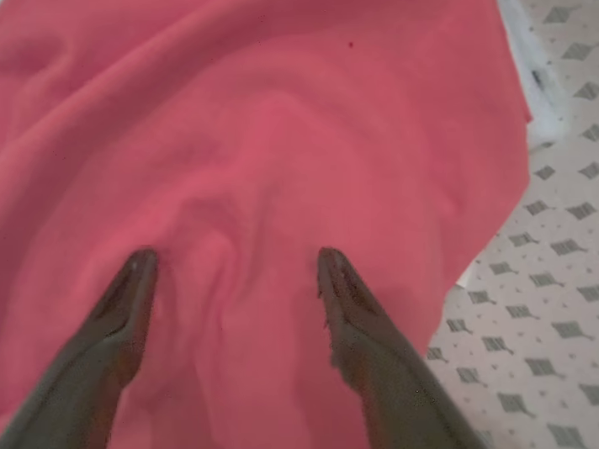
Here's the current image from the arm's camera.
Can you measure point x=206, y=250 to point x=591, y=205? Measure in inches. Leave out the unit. 4.5
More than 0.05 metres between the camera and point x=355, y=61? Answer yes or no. yes
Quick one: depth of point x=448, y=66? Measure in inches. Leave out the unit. 4.7
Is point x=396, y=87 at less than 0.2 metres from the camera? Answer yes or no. yes
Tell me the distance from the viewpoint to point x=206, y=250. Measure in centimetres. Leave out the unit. 11.0
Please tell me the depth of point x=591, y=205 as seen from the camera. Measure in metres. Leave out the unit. 0.130
